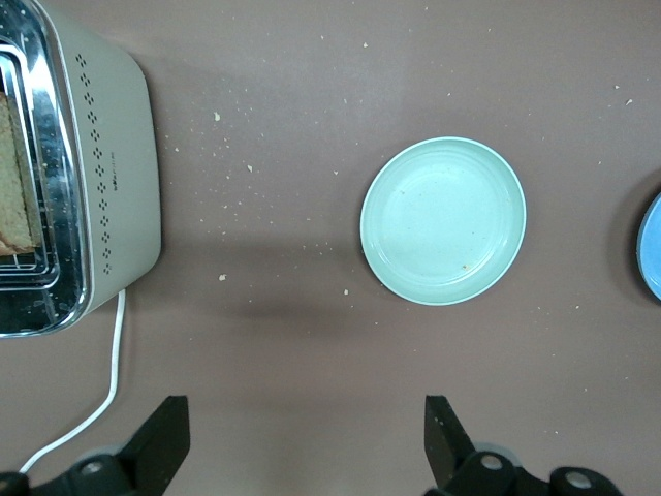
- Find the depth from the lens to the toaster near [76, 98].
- The depth is 27.7 centimeters.
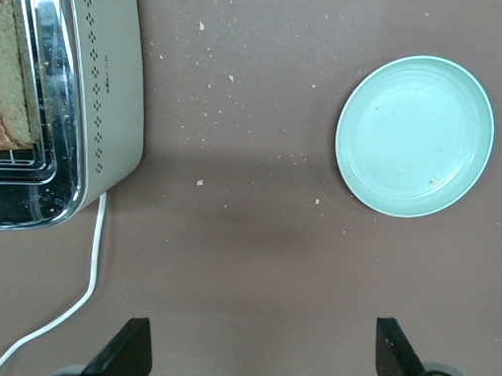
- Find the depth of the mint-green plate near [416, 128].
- The depth is 48.0 centimeters.
